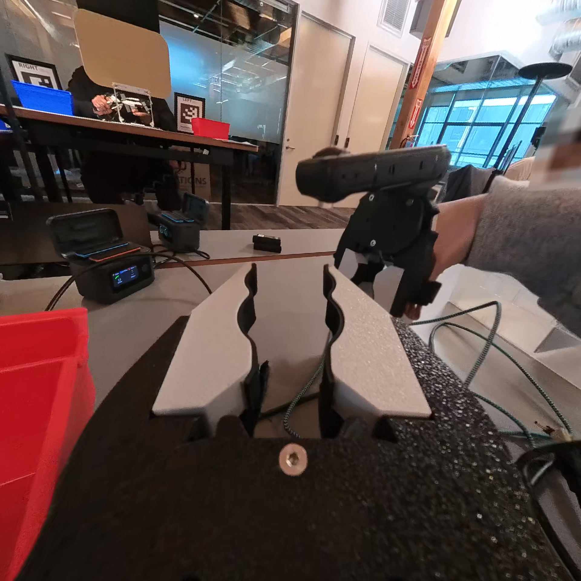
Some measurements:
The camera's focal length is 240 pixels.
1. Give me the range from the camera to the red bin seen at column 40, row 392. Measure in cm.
roughly 12.5 centimeters
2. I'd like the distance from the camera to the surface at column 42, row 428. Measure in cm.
roughly 13.3 centimeters
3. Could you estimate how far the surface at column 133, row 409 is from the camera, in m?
roughly 0.062 meters
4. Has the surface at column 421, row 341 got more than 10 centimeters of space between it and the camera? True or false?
false
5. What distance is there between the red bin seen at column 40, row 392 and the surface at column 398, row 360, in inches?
roughly 6.8 inches
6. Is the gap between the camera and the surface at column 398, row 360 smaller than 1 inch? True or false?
false
